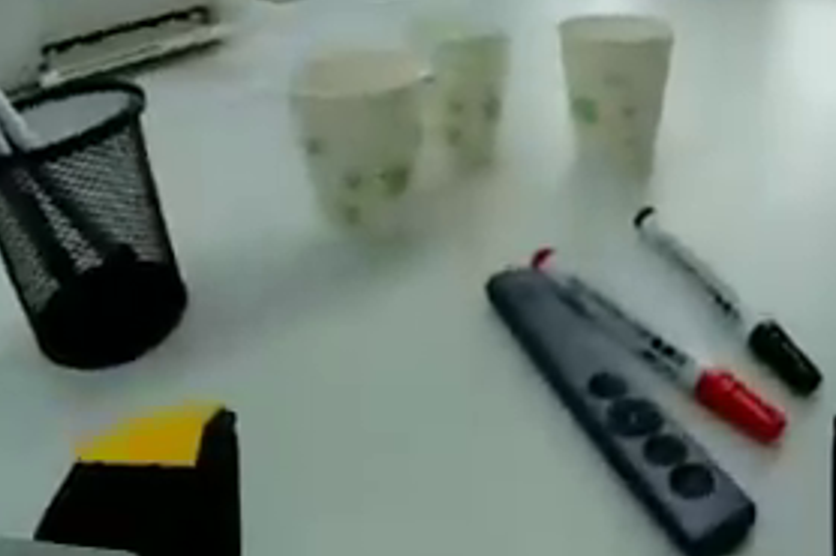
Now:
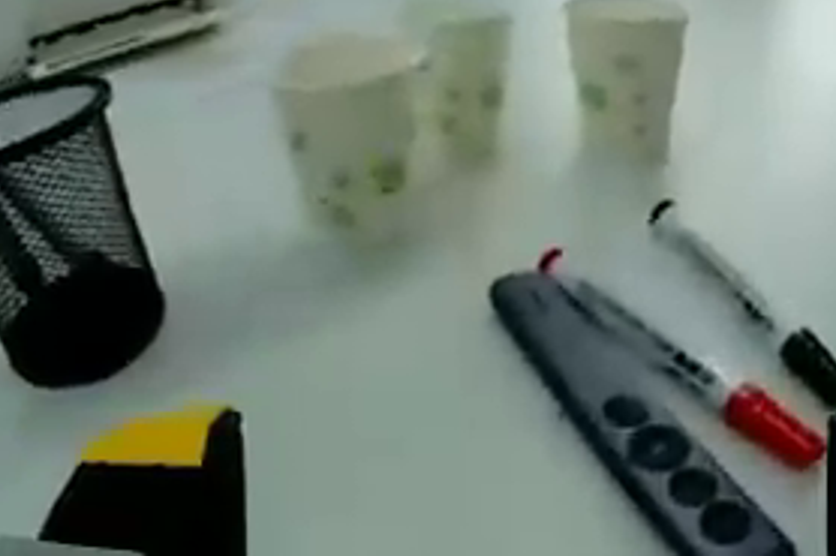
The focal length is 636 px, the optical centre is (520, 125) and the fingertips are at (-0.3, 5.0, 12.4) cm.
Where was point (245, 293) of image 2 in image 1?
[261, 284]
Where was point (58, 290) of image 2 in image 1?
[89, 278]
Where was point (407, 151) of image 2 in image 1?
[413, 157]
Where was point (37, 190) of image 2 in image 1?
[74, 189]
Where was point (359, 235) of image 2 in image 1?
[366, 232]
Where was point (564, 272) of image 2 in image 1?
[554, 269]
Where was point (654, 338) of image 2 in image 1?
[634, 326]
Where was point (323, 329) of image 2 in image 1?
[334, 318]
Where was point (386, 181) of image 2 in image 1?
[393, 184]
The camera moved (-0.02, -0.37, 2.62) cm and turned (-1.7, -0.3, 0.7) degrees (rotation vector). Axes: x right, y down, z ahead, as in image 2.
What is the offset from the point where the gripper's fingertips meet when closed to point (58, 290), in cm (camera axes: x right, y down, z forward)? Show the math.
Same point in image 1: (89, 278)
Lens distortion: too large to triangulate
Estimated depth ≈ 17.4 cm
Right of the camera ≈ -16.2 cm
Down from the camera ≈ 5.8 cm
Offset = (right, down, depth) - fingertips = (-16.2, 5.8, 17.4) - (-0.3, 5.0, 12.4) = (-15.9, 0.8, 5.0) cm
Between the fingers? no
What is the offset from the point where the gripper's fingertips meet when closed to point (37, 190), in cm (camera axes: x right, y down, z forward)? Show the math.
Same point in image 1: (74, 189)
Lens distortion: too large to triangulate
Estimated depth ≈ 16.2 cm
Right of the camera ≈ -15.8 cm
Down from the camera ≈ 2.1 cm
Offset = (right, down, depth) - fingertips = (-15.8, 2.1, 16.2) - (-0.3, 5.0, 12.4) = (-15.5, -2.9, 3.8) cm
Between the fingers? no
